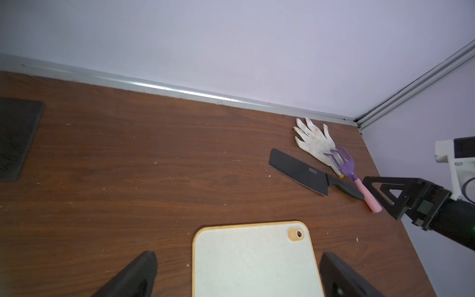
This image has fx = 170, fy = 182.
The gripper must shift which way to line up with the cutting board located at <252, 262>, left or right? Right, as far as I can tell.
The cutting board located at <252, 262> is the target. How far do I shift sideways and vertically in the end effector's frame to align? It's 2.7 cm right and 21.4 cm down in the gripper's frame.
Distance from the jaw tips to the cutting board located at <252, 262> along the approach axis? It's 13.4 cm.
